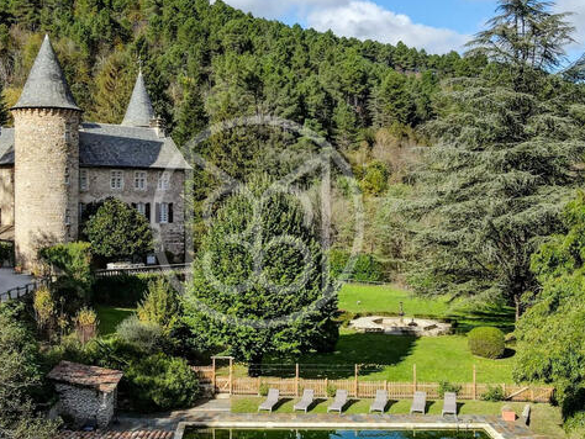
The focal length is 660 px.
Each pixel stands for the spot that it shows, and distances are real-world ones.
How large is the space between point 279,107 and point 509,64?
113ft

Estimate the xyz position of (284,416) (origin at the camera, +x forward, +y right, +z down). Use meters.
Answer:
(22.77, -0.29, 6.81)

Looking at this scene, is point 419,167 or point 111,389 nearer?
point 111,389

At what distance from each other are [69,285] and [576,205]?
2297 centimetres

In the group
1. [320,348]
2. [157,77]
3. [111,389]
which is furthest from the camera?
[157,77]

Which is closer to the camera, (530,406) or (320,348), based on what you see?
(530,406)

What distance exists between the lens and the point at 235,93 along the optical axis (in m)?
62.0

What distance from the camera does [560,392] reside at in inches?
658

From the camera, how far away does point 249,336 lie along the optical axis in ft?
83.3

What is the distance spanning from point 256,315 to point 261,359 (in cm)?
311

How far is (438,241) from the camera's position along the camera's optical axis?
32.5 metres

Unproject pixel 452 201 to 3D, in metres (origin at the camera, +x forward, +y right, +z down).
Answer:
(32.27, 7.69, -0.86)

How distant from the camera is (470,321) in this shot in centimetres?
3877

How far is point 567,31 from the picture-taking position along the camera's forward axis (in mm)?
32065

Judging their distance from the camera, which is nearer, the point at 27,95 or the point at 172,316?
the point at 172,316

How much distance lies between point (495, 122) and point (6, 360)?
80.5 feet

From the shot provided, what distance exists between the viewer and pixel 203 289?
25900 millimetres

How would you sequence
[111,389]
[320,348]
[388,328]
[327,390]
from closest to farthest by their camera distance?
[111,389], [327,390], [320,348], [388,328]

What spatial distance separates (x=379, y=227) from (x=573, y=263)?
26352mm

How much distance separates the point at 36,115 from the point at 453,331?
26091 millimetres

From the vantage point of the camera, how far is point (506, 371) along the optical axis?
92.3ft

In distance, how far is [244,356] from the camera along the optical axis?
26072 millimetres

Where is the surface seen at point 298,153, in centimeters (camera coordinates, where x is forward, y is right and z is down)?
(6088, 48, -609)
